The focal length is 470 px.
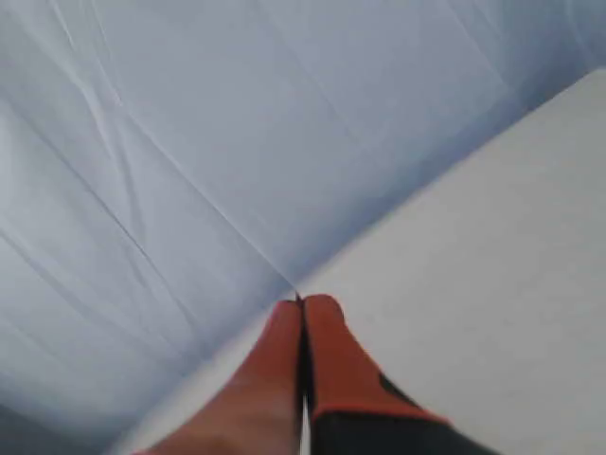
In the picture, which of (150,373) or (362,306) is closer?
(362,306)

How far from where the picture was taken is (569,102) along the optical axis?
1.954 feet

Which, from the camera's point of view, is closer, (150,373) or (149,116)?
(149,116)

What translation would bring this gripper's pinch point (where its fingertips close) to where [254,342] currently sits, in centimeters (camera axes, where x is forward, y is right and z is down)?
(58.9, -7.3, 16.8)

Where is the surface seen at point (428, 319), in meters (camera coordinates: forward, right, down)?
(0.463, 0.125, 0.109)

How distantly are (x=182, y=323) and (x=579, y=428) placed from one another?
25.09 inches

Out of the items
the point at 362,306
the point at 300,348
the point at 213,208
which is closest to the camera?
the point at 300,348

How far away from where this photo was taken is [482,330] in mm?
405

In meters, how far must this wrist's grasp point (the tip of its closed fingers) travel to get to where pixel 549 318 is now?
0.315

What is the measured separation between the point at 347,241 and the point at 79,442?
65.5cm

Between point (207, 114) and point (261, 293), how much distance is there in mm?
313

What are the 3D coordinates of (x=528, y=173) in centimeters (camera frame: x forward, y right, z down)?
(53.5, 25.8, -4.0)

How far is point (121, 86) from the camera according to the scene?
2.042ft

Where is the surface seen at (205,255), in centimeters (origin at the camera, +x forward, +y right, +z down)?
(74.9, -15.4, 7.4)

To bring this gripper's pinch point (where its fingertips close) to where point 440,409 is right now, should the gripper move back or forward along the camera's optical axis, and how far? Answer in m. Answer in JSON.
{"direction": "forward", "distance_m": 0.254}

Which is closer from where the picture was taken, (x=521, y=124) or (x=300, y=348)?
(x=300, y=348)

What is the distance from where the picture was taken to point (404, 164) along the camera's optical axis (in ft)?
2.282

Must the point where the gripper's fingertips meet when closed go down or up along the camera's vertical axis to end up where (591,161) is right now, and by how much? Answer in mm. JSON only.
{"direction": "up", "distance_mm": 82}

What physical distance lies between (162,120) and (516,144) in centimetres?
47.2

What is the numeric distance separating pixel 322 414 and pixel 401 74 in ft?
2.038

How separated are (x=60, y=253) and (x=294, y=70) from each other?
0.459 metres

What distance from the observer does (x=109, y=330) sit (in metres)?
0.800

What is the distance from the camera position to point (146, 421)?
836mm

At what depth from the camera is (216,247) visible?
0.745m

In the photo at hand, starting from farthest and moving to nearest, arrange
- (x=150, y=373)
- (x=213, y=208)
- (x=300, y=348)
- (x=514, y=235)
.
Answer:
1. (x=150, y=373)
2. (x=213, y=208)
3. (x=514, y=235)
4. (x=300, y=348)

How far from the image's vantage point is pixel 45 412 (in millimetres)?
875

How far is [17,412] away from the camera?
0.872 metres
